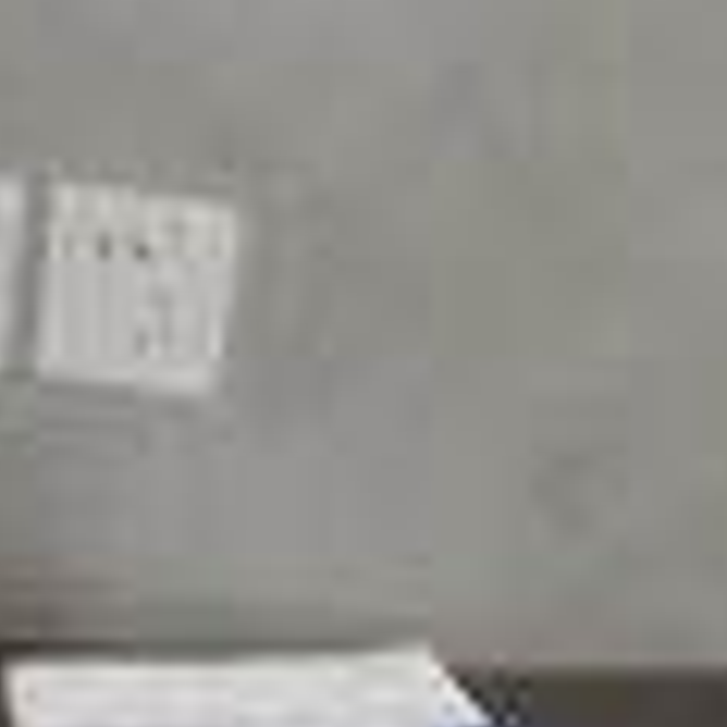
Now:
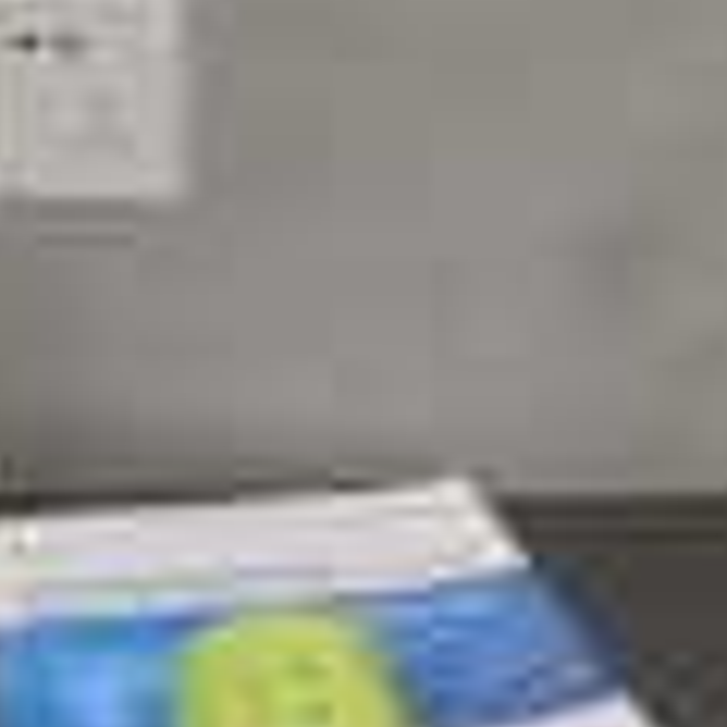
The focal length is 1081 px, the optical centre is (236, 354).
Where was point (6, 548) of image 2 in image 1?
[40, 687]
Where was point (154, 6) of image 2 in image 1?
[217, 228]
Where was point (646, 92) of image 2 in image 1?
[610, 333]
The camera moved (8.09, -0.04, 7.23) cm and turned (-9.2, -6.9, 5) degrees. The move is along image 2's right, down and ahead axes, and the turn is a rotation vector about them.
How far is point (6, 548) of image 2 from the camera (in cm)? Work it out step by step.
In image 1: (40, 687)
Lens distortion: too large to triangulate
Depth ≈ 47.7 cm
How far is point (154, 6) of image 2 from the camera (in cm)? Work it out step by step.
In image 1: (217, 228)
Lens distortion: too large to triangulate
Depth ≈ 46.3 cm
